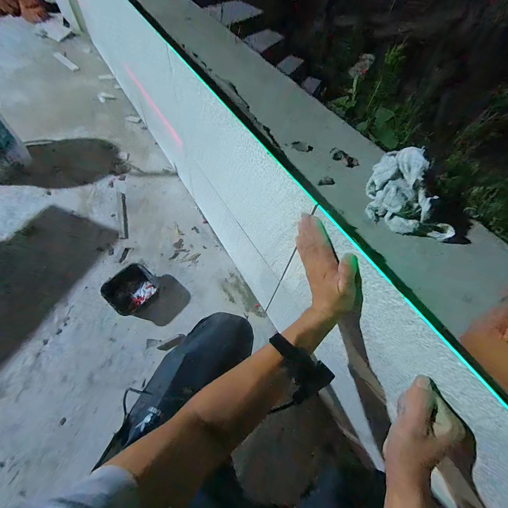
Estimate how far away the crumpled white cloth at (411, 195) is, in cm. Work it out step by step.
Edge pixels: (410, 146), (410, 235)
Physical span ≈ 14.2 cm
Apparent span = 235 − 146 = 89 px
Focal length ≈ 230 px
Depth = focal length × physical span / apparent span = 230 × 14.2 / 89 = 36.7 cm
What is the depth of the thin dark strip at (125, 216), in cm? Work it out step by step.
Edge pixels: (123, 193), (126, 239)
Physical span ≈ 20.2 cm
Apparent span = √((126 − 123)² + (239 − 193)²) = 46 px
Depth = focal length × physical span / apparent span = 230 × 20.2 / 46 = 101.0 cm
